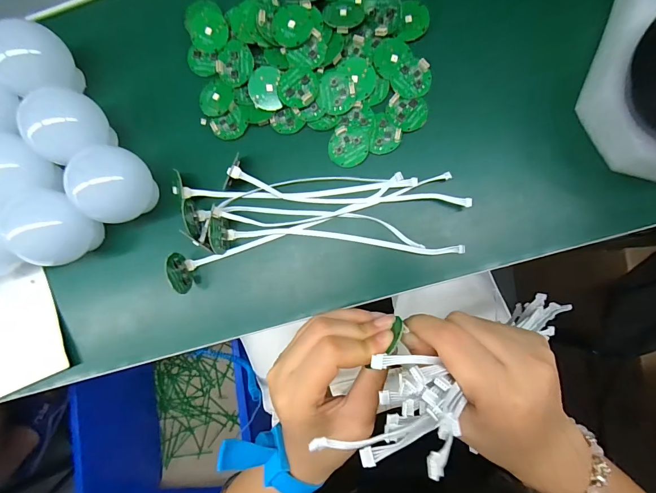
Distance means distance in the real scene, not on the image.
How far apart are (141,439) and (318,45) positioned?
110.1 cm

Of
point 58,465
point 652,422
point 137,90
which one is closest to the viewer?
point 137,90

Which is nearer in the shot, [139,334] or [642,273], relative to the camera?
[139,334]

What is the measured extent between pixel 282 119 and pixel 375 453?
0.263m

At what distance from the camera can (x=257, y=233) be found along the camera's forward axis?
313 mm

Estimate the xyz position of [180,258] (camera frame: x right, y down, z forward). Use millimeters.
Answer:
(-129, 11, 306)

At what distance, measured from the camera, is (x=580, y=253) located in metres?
0.624

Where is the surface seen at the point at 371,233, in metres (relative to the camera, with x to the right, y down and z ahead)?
(0.037, -0.011, 0.300)

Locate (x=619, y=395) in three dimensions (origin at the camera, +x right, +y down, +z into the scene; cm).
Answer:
(45.2, 23.1, 54.3)

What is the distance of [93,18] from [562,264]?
775 millimetres

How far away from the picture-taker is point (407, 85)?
0.299 m

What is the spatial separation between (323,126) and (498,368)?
0.758ft

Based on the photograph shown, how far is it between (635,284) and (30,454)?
133.4 cm

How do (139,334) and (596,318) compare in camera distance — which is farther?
(596,318)

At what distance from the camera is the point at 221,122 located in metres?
0.316

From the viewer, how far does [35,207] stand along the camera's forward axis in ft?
0.910

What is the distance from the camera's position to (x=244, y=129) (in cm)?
31.4

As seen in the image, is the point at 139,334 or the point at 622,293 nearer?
the point at 139,334

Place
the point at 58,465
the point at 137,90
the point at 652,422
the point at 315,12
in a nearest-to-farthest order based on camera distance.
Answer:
the point at 315,12, the point at 137,90, the point at 652,422, the point at 58,465

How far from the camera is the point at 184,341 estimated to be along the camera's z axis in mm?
312

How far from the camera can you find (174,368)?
40.76 inches

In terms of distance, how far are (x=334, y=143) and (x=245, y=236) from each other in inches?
4.45

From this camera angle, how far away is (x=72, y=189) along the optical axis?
0.264m
